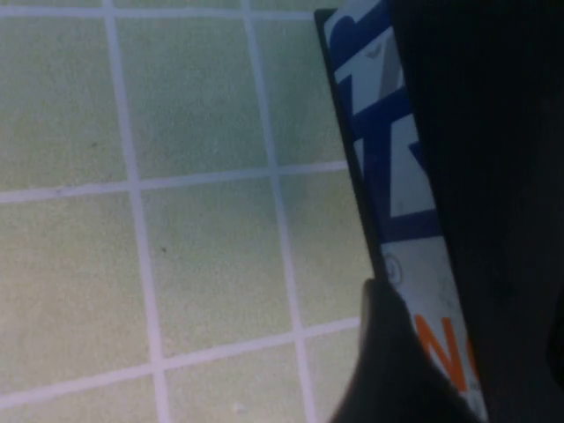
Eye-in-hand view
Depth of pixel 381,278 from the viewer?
~163 millimetres.

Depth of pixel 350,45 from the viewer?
~160 millimetres.

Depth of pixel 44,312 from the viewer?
~132 millimetres.

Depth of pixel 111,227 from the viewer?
~140 millimetres.

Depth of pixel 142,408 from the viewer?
~137 millimetres.

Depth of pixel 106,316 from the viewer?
~136 millimetres.

